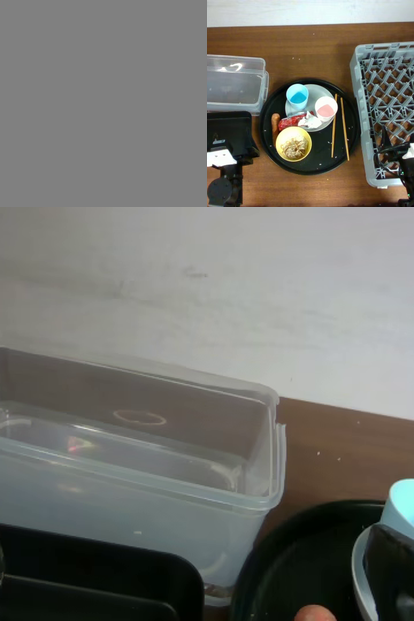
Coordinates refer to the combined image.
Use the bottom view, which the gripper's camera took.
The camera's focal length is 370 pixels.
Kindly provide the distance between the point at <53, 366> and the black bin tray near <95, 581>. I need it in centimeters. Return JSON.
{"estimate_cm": 24.8}
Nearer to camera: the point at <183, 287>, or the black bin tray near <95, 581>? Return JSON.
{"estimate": "black bin tray near <95, 581>"}
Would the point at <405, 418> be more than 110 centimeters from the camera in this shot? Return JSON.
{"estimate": false}
